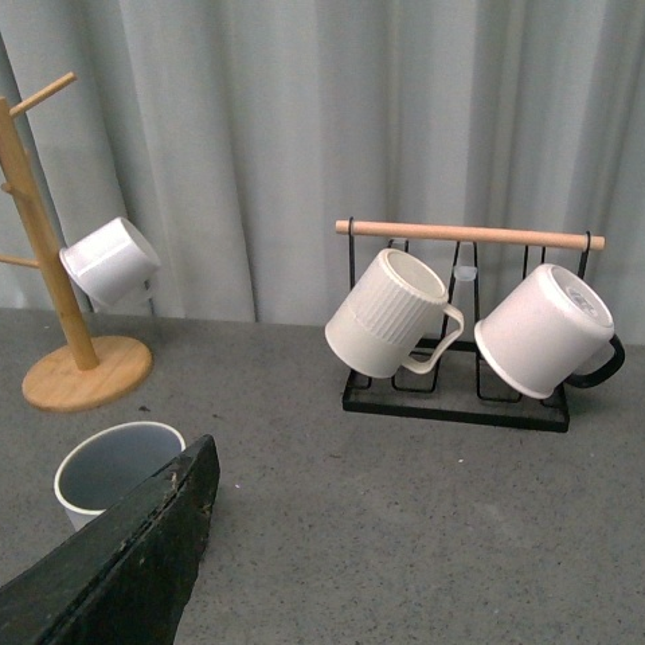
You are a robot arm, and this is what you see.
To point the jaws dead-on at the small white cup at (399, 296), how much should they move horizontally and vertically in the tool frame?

0.4 cm right and 13.4 cm down

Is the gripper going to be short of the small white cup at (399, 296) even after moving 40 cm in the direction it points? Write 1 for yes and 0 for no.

0

